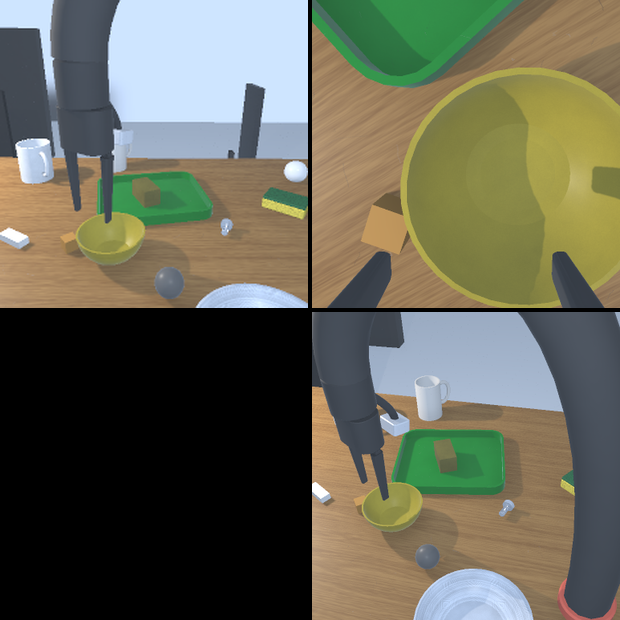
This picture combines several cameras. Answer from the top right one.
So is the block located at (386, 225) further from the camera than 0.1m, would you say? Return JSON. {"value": true}
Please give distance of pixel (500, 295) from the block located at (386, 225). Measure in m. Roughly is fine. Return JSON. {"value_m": 0.07}
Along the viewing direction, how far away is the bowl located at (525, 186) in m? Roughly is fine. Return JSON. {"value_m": 0.19}
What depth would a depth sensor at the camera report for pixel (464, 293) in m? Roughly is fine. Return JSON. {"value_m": 0.16}
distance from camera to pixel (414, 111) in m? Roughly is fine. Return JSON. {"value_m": 0.19}
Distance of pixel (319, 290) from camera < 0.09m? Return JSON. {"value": false}
